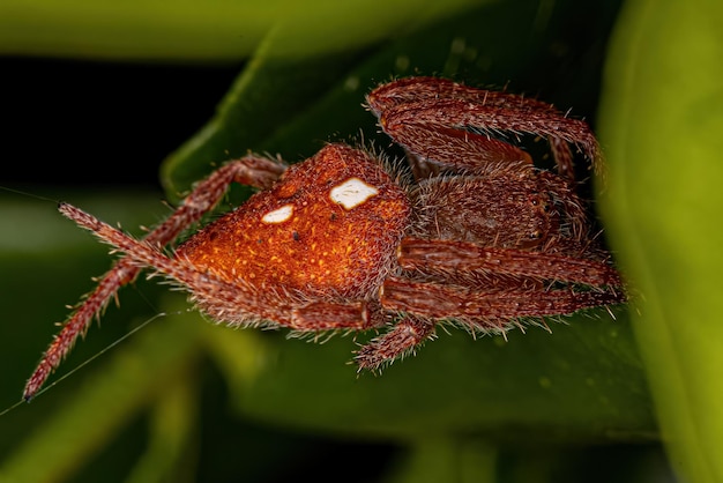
How much is the distance from point (x=352, y=77) to the spider near (x=385, y=230)? Answer in a sentence.
They're about 0.5 centimeters apart.
what depth is the spider near (x=385, y=230) at
Tell me briefly.
Looks like 3.8 centimeters.
Any idea how far point (x=357, y=403) is from point (x=114, y=29)? Tell me briefly.
Approximately 1.3 centimeters.
What depth does the camera see point (x=357, y=403) at? Answer in a sentence.
Its depth is about 4.0 centimeters.
What depth would a depth sensor at the camera report for point (x=114, y=29)? Tell me briefly.
Roughly 4.0 centimeters from the viewpoint.
